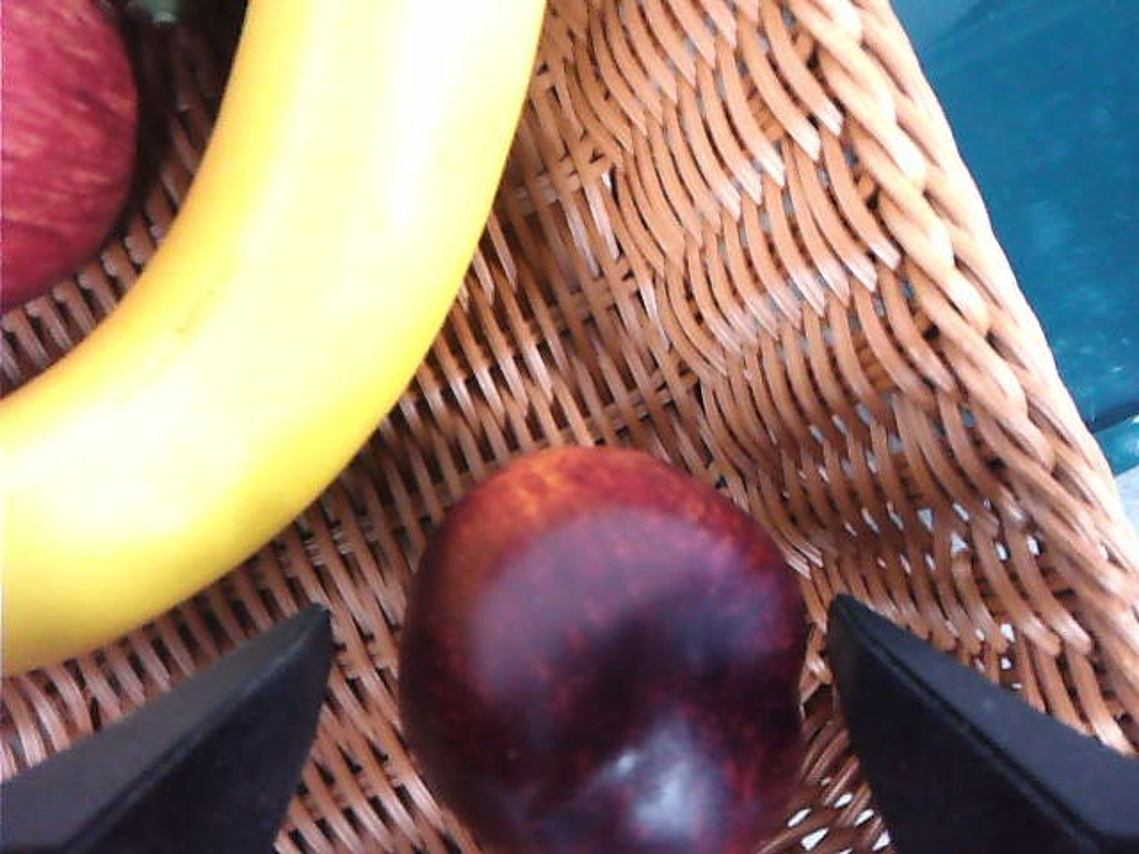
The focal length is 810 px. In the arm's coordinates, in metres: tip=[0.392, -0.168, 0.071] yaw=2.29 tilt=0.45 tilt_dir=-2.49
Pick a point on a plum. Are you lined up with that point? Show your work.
Plum: pixel (607, 650)
Where the gripper would land: (589, 622)
Offset right in the picture ≈ 0.001 m
Offset up in the picture ≈ 0.000 m
Picture right, in the arm's axes = (cos(yaw), sin(yaw)) = (cos(2.29), sin(2.29)) = (-0.659, 0.752)
Picture up, in the arm's axes = (-sin(yaw), cos(yaw)) = (-0.752, -0.659)
Move = offset right × picture right + offset up × picture up = 0.001 × (-0.659, 0.752) + 0.000 × (-0.752, -0.659) = (-0.001, 0.001) m
Goal = tip + move = (0.392, -0.168) + (-0.001, 0.001) = (0.391, -0.167) m
Distance to move = √((-0.001)² + 0.001²) = 0.001 m
Lined up (within 0.02 m)? 0.001 < 0.02, so yes
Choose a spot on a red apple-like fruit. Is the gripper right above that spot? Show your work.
Red apple-like fruit: pixel (56, 145)
Where the gripper would land: (589, 622)
Offset right in the picture ≈ -0.074 m
Offset up in the picture ≈ 0.067 m
Picture right, in the arm's axes = (cos(yaw), sin(yaw)) = (cos(2.29), sin(2.29)) = (-0.659, 0.752)
Picture up, in the arm's axes = (-sin(yaw), cos(yaw)) = (-0.752, -0.659)
Move = offset right × picture right + offset up × picture up = -0.074 × (-0.659, 0.752) + 0.067 × (-0.752, -0.659) = (-0.002, -0.100) m
Goal = tip + move = (0.392, -0.168) + (-0.002, -0.100) = (0.390, -0.268) m
Distance to move = √((-0.002)² + (-0.100)²) = 0.100 m
Lined up (within 0.02 m)? 0.100 ≥ 0.02, so no
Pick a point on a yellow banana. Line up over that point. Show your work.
Yellow banana: pixel (266, 301)
Where the gripper would land: (589, 622)
Offset right in the picture ≈ -0.045 m
Offset up in the picture ≈ 0.046 m
Picture right, in the arm's axes = (cos(yaw), sin(yaw)) = (cos(2.29), sin(2.29)) = (-0.659, 0.752)
Picture up, in the arm's axes = (-sin(yaw), cos(yaw)) = (-0.752, -0.659)
Move = offset right × picture right + offset up × picture up = -0.045 × (-0.659, 0.752) + 0.046 × (-0.752, -0.659) = (-0.005, -0.064) m
Goal = tip + move = (0.392, -0.168) + (-0.005, -0.064) = (0.387, -0.232) m
Distance to move = √((-0.005)² + (-0.064)²) = 0.064 m
Lined up before moving (within 0.02 m)? 0.064 ≥ 0.02, so no
